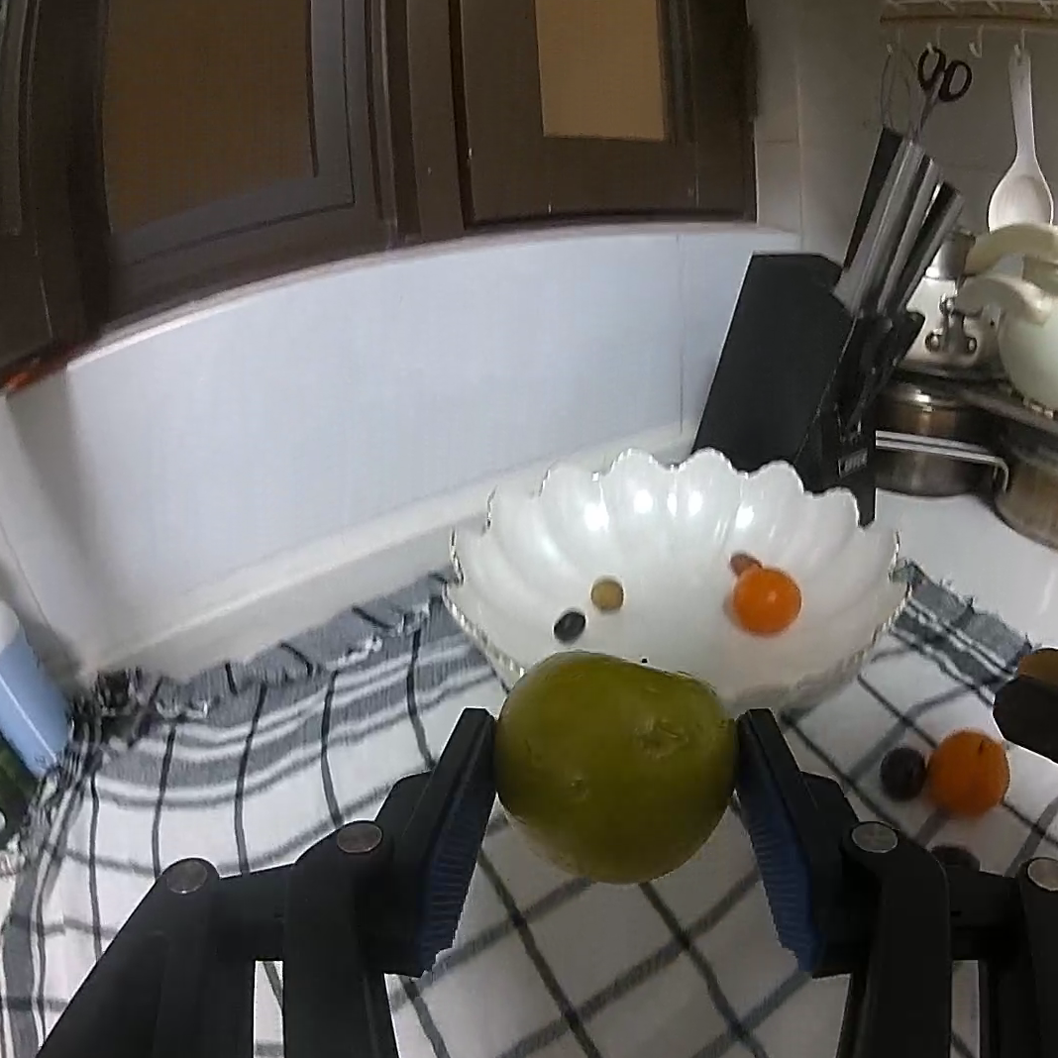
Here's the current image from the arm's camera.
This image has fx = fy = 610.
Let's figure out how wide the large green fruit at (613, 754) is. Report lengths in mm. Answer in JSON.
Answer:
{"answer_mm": 43}
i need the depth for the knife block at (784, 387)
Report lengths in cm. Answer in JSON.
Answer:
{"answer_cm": 44.6}
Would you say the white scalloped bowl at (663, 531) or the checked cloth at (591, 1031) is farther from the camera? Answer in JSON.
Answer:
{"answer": "white scalloped bowl"}
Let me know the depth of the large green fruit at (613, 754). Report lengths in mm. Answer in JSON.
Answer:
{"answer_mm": 95}
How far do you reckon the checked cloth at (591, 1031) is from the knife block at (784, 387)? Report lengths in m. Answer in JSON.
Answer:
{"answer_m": 0.436}
